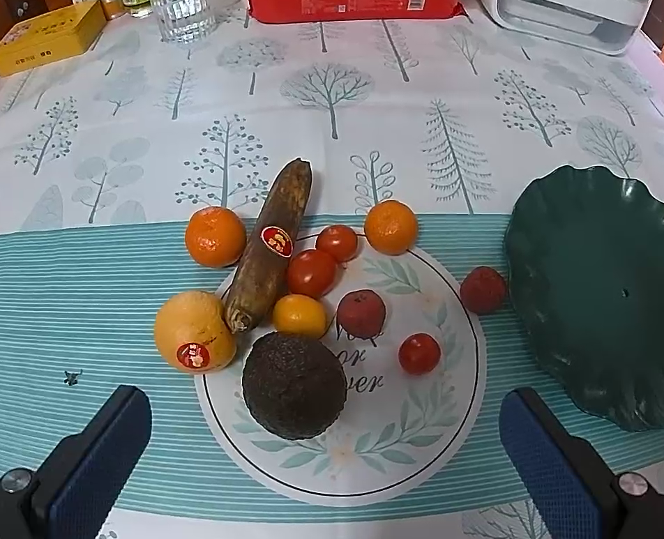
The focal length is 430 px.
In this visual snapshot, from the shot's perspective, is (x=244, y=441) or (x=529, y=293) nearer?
(x=244, y=441)

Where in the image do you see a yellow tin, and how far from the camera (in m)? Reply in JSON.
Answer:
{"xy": [47, 37], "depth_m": 0.458}

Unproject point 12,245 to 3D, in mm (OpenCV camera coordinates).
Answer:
(-313, -24, 335)

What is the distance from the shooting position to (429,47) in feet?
1.561

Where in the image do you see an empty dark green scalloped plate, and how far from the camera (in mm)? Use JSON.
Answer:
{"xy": [612, 298], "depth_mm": 305}

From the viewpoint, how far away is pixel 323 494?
0.810 feet

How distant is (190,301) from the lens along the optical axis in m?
0.259

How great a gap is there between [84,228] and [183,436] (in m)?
0.212

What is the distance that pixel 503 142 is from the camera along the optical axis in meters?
0.395

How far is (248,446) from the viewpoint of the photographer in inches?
10.28

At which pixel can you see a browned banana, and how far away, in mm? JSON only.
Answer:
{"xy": [270, 243], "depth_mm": 297}

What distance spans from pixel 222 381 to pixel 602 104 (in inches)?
21.06

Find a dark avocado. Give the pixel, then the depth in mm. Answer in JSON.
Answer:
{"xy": [294, 386], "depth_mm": 227}

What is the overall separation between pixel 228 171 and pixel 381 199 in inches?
5.49

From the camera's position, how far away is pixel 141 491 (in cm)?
24.2

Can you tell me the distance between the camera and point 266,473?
253mm

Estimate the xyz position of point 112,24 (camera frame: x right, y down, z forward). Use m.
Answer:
(-0.346, -0.392, 0.535)

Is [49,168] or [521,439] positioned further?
[49,168]

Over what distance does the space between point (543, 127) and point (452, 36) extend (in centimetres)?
18.8

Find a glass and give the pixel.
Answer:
(183, 5)

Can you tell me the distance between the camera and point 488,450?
26.0 centimetres

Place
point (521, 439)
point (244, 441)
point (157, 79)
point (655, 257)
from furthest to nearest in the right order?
point (157, 79), point (655, 257), point (244, 441), point (521, 439)
